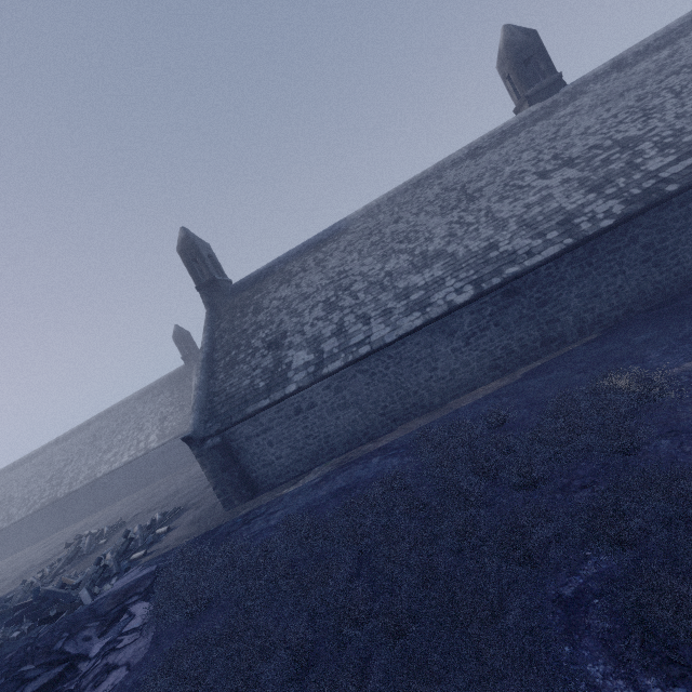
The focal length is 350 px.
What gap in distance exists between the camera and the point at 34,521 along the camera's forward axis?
34250 millimetres

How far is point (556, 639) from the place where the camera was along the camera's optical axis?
3.56 metres

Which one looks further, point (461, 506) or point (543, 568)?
point (461, 506)

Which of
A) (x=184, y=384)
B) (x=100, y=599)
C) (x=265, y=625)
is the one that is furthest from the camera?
(x=184, y=384)

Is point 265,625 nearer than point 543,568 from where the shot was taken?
No

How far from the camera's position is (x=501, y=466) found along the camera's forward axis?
6777mm

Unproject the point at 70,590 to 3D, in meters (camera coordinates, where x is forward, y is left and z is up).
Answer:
(12.38, 9.84, -8.76)

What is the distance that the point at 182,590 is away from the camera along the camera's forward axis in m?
7.91

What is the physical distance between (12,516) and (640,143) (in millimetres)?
55407

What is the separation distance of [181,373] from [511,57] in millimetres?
36433

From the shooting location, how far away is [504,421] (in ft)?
27.6

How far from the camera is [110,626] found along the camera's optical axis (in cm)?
845

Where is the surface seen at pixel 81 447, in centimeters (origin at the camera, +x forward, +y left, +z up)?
(3709, 2834, -1084)

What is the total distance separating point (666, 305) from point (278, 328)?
526 inches

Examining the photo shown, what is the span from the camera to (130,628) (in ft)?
26.4

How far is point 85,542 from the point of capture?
19.1 m

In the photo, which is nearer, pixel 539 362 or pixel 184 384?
pixel 539 362

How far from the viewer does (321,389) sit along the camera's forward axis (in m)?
12.5

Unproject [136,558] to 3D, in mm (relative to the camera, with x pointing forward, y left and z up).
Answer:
(13008, 7866, -7988)

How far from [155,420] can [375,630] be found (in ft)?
116

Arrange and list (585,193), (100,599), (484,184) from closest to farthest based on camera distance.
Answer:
(100,599), (585,193), (484,184)

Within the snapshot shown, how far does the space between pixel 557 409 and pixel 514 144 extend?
45.5 ft

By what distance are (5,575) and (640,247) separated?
4174 centimetres
